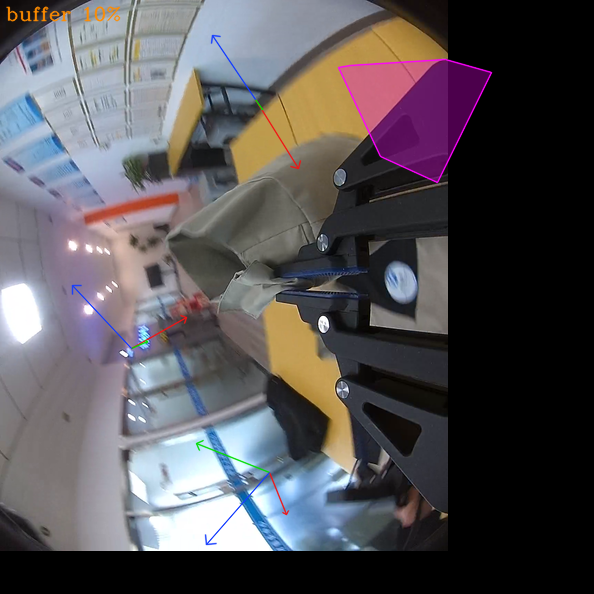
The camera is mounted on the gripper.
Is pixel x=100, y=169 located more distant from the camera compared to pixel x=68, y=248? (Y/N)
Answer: N
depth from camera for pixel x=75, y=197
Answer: Its depth is about 2.52 metres.
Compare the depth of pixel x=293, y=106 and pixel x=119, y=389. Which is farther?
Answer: My answer is pixel x=119, y=389.
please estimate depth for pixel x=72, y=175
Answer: It's roughly 1.82 metres from the lens.
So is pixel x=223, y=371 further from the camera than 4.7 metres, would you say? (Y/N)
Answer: N
